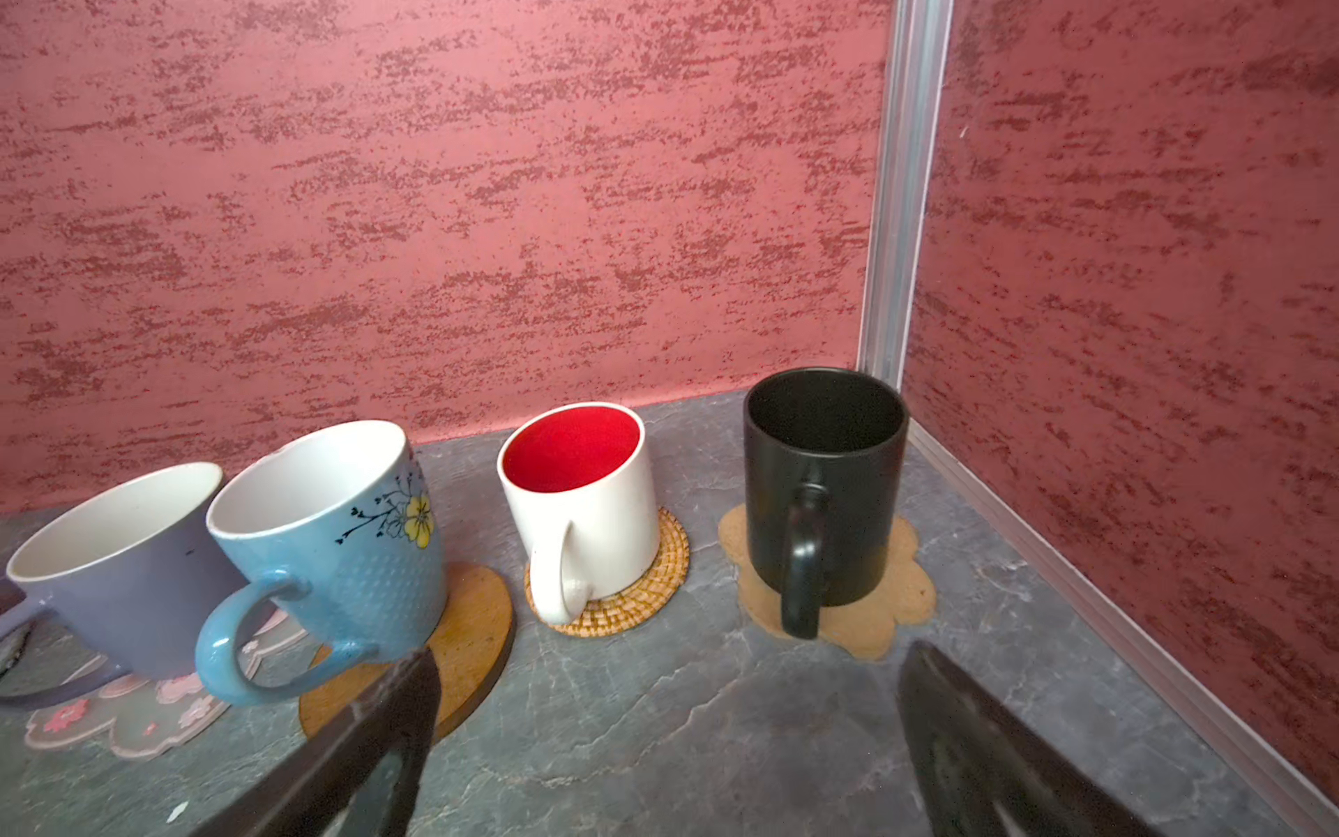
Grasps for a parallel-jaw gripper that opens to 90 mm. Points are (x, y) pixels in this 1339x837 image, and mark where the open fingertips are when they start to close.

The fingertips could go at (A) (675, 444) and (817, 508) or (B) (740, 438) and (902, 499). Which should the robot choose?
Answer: B

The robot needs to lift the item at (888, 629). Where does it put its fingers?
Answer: [[736, 448], [912, 472]]

